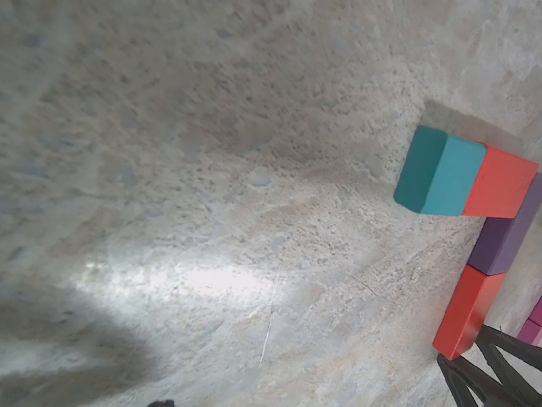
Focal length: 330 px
Between the red square block at pixel [501, 183] and the point at [74, 30], which is nearer the lens? The point at [74, 30].
I want to know how far the point at [203, 66] is from the point at [74, 30]. In inches, please. Roughly is fine. Write numbers in words. One inch.
Estimate the distance between the camera and the teal block at pixel [438, 177]. In inches, please. Roughly is fine. Write numbers in words. Four inches.
How much distance lies between the red square block at pixel [501, 183] and the teal block at pixel [438, 177], point to point (inches)? Roughly is fine. Write numbers in words. Two inches.
